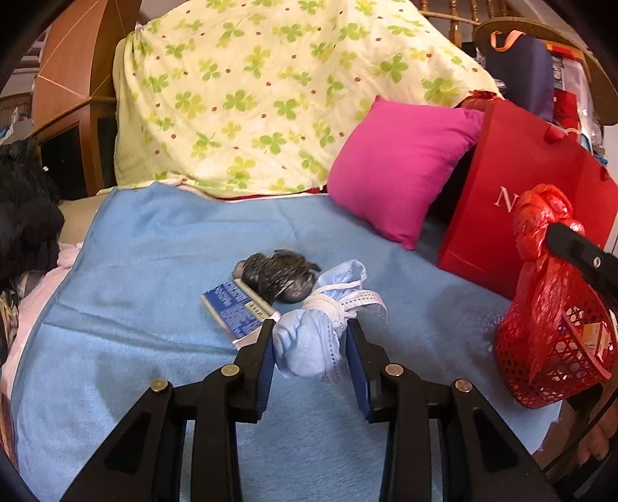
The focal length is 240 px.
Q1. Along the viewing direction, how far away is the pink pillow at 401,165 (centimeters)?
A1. 43.0 cm.

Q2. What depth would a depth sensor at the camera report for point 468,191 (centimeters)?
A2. 31.5 cm.

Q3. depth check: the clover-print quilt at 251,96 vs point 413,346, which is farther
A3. The clover-print quilt at 251,96.

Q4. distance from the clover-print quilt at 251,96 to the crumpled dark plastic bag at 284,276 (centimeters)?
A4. 82.6 cm.

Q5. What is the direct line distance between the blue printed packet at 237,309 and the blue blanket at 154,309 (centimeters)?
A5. 14.9 cm.

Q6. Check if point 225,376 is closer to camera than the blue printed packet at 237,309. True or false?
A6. True.

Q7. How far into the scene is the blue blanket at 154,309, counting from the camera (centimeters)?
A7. 28.2 cm.

